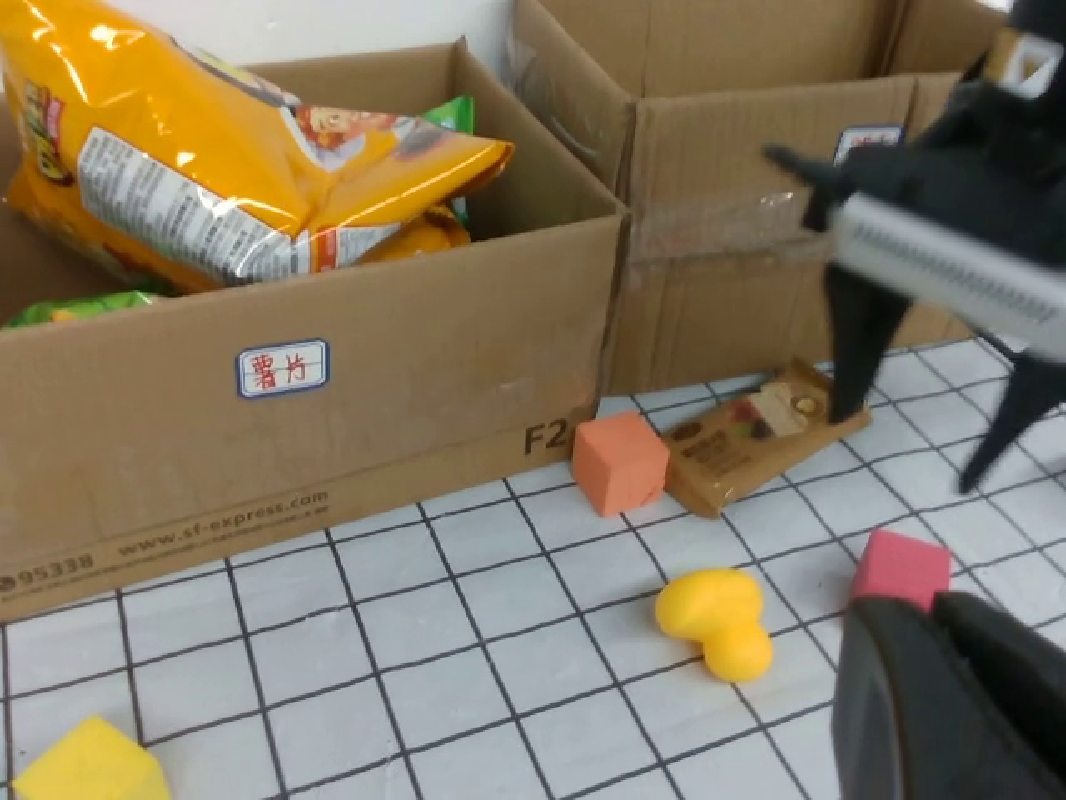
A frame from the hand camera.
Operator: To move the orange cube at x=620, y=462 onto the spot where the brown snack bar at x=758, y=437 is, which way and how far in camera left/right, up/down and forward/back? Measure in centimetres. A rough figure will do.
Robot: 8 to the right; 1 up; 5 forward
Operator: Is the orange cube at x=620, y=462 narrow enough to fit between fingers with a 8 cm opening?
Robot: Yes
